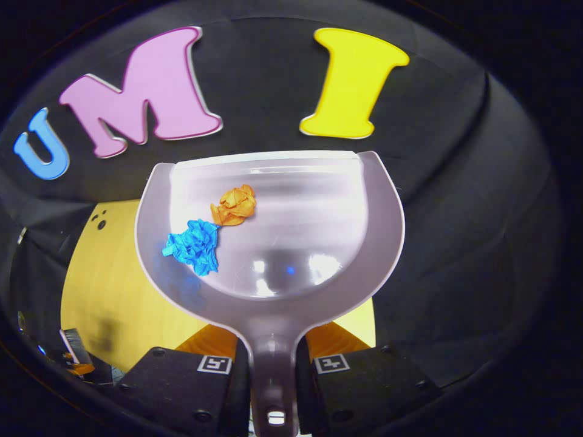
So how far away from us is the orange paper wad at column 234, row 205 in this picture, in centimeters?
~14.4 centimeters
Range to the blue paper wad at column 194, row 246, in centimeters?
~13.5 centimeters
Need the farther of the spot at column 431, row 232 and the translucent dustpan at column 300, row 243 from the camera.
The spot at column 431, row 232
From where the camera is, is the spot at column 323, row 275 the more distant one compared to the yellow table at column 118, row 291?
No
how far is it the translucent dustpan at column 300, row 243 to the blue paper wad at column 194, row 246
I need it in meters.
~0.082 meters
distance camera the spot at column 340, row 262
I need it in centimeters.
~13.9 centimeters
